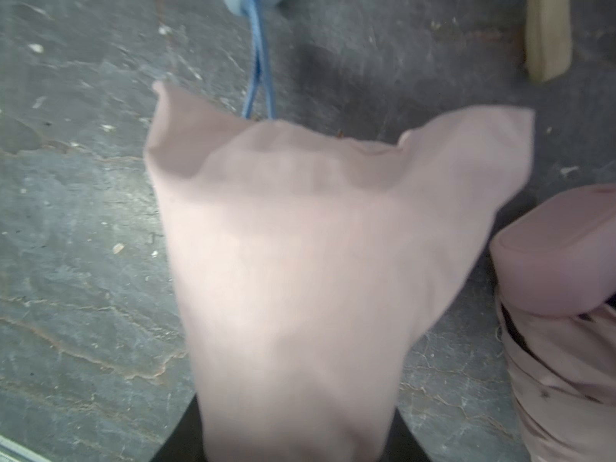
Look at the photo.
The estimated distance from the spot at [59, 338] to the bare pink umbrella at pixel [574, 256] is 0.243 m.
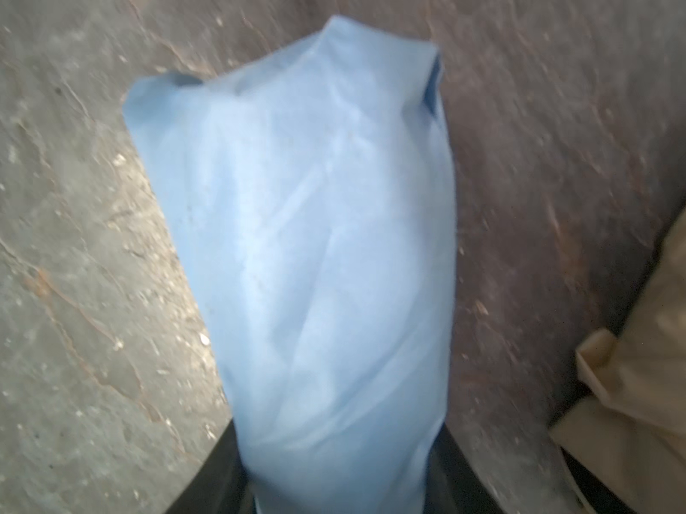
The estimated distance from the blue sleeve at pixel [314, 249] to the spot at [639, 266] is 0.116 m.
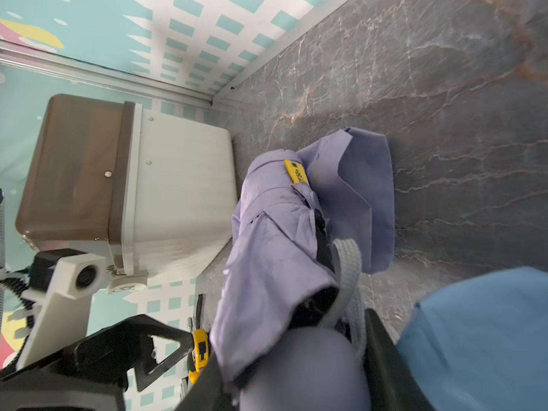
The estimated distance from the spot at [452, 3] to the spot at [81, 184] is 0.351 m.
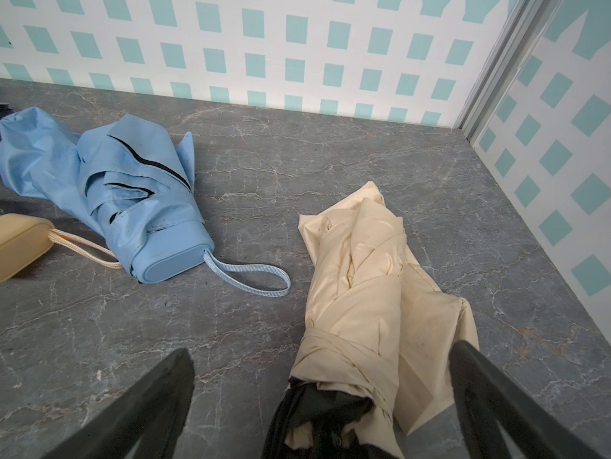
The estimated distance from the spot at [600, 363] to the beige umbrella at pixel [364, 279] is 0.209 m.
